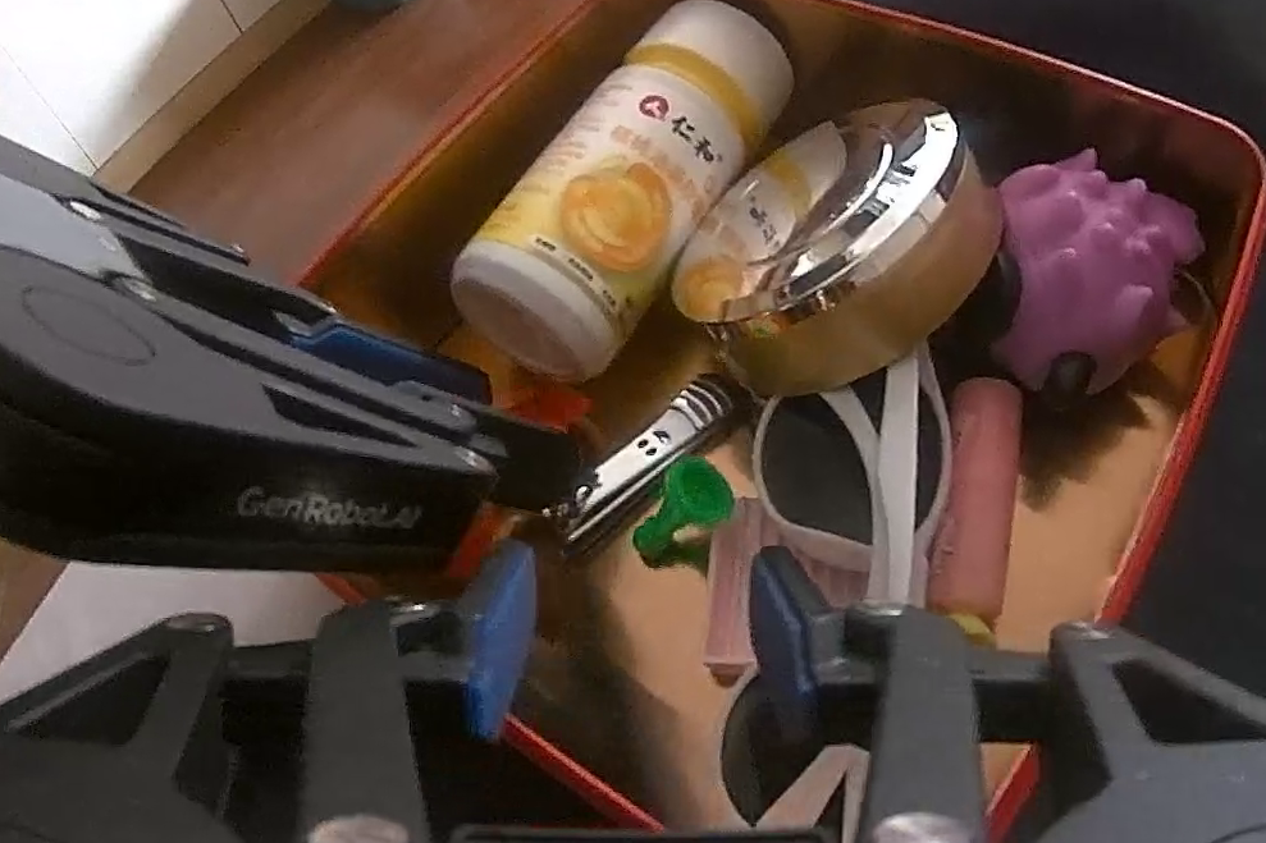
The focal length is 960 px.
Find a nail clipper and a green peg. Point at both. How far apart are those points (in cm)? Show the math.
Nail clipper: pixel (650, 457), depth ≈ 22.2 cm
Green peg: pixel (685, 509), depth ≈ 21.0 cm
Difference in the image plane ≈ 1.3 cm
Depth difference = 22.2 - 21.0 = 1.2 cm
Straight-line distance = √(difference in the image plane² + depth difference²) = √(1.3² + 1.2²) = 1.8 cm
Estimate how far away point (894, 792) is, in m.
0.063
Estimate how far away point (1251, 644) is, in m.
0.176
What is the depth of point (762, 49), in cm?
24.6
